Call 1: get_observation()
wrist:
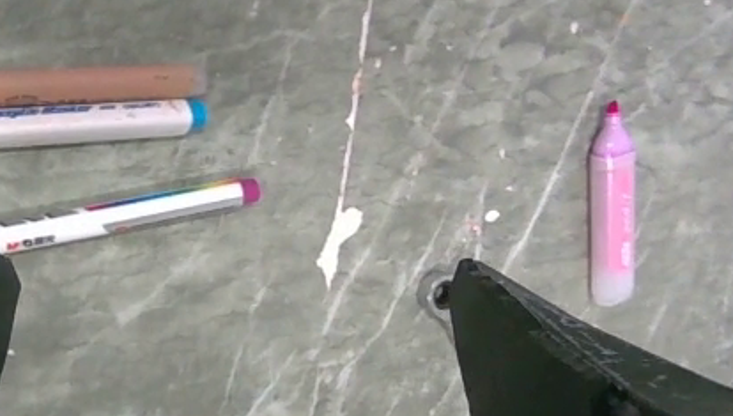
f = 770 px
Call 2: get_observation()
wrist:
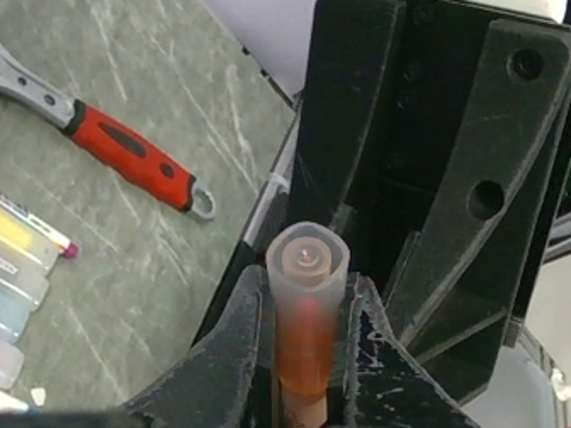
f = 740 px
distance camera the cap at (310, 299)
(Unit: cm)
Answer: approximately 11 cm
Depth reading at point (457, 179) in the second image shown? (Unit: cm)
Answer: approximately 17 cm
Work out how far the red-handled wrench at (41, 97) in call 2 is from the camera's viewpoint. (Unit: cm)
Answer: approximately 49 cm
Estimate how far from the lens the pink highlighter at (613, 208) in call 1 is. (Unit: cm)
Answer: approximately 39 cm
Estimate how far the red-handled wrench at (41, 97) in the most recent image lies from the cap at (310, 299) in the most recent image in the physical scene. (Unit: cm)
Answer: approximately 42 cm
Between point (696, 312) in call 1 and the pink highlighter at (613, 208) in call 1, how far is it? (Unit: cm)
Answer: approximately 13 cm
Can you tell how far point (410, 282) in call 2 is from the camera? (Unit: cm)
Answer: approximately 16 cm
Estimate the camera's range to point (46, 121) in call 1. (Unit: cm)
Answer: approximately 23 cm
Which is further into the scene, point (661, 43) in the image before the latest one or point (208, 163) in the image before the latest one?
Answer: point (661, 43) in the image before the latest one
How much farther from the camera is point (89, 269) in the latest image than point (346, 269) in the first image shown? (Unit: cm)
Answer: 15 cm
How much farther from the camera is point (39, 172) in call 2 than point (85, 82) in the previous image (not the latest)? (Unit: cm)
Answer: 24 cm
